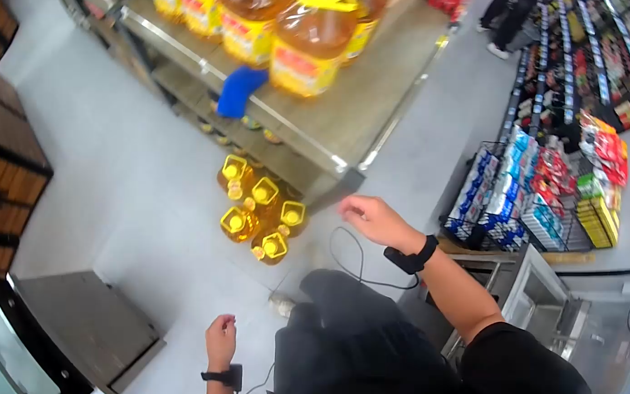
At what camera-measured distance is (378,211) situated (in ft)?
1.526

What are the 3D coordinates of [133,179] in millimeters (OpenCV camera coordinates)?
(-984, -78, 1269)

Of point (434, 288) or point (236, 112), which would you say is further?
point (236, 112)

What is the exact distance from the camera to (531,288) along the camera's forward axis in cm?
98.1

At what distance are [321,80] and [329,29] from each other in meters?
0.137

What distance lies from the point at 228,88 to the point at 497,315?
2.422 feet

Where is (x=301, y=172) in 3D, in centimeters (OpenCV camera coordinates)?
(-4.8, -8.9, 101.8)

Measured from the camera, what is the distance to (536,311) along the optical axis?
1.009m

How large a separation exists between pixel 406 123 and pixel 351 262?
95.3 cm

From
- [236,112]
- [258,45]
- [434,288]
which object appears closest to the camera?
[434,288]

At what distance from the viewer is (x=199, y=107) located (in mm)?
1017

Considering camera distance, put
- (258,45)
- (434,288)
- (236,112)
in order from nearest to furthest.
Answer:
(434,288) < (258,45) < (236,112)

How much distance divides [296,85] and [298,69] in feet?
0.213

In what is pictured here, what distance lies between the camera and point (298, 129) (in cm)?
61.4

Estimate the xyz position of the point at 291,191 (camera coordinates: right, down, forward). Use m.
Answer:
(-0.107, -0.024, 1.274)

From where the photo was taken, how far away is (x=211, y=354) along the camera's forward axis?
515mm

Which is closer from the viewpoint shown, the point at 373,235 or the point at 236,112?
the point at 373,235

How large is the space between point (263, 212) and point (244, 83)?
64.4 cm

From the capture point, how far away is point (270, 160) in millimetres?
1021

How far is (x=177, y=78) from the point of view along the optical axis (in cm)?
98.0

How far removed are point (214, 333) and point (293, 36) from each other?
25.06 inches

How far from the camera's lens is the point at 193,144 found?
1.296m
